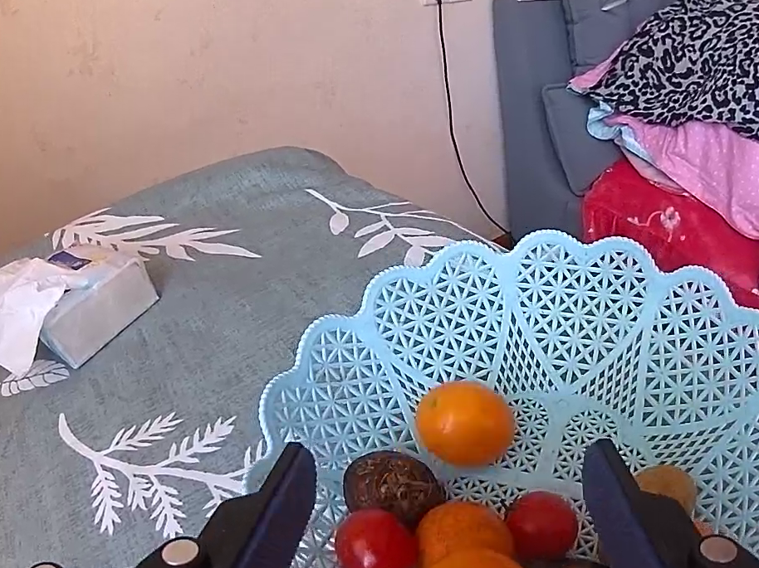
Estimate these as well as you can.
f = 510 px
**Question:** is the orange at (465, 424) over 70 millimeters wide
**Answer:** no

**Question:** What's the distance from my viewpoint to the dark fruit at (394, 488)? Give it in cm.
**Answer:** 18.5

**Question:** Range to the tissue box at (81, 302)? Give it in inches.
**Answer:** 11.3

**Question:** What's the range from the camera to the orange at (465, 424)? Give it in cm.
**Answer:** 19.6

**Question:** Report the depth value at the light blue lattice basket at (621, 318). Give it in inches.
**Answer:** 9.4

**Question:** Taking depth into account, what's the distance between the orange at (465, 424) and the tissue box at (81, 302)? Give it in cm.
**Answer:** 27.9

